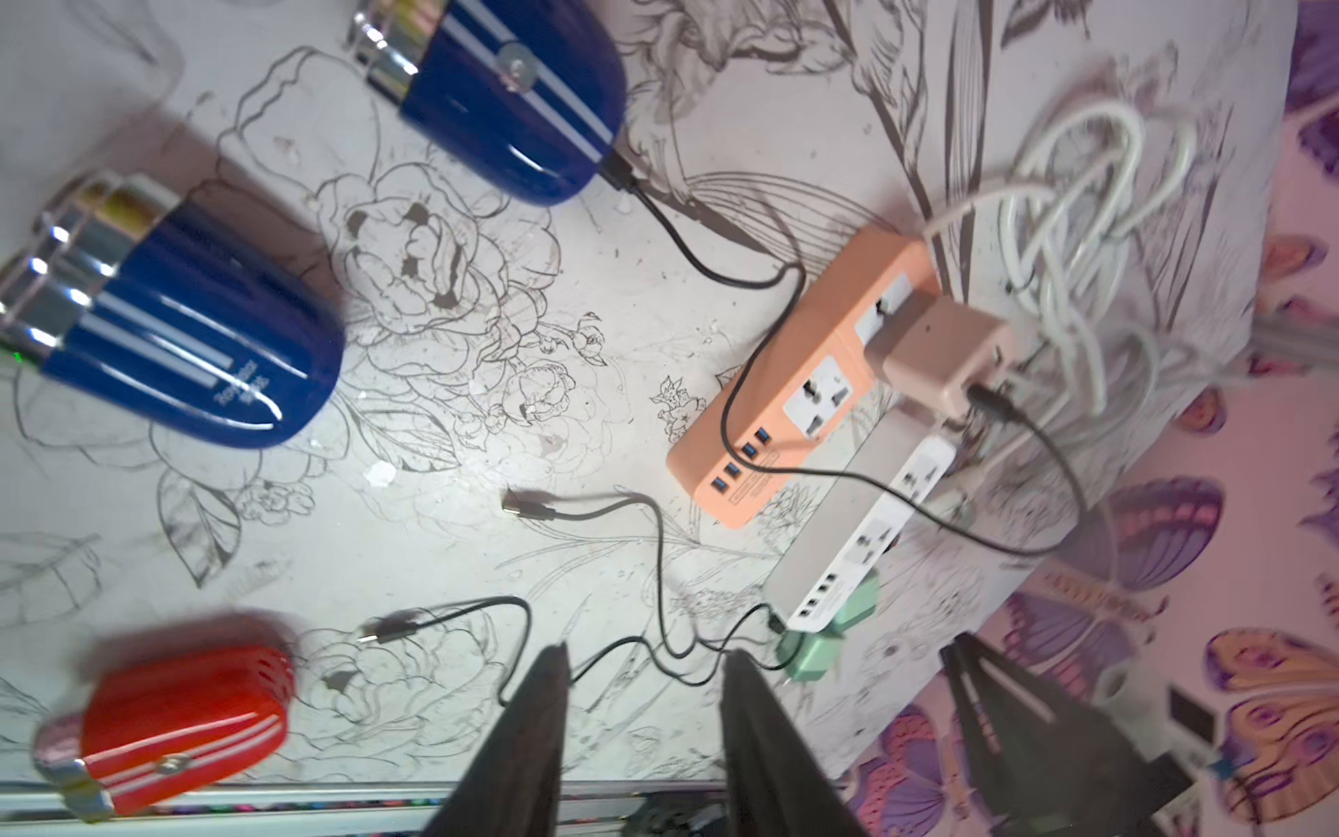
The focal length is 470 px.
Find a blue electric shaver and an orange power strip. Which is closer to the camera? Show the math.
Blue electric shaver: pixel (499, 74), depth ≈ 12.6 cm
Orange power strip: pixel (811, 376), depth ≈ 22.8 cm
Compare the depths: 12.6 < 22.8
Closer to the camera: blue electric shaver
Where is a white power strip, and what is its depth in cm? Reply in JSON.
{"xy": [858, 521], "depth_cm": 31.1}
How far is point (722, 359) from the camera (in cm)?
24.2
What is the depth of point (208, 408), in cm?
13.4
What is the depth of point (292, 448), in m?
0.18
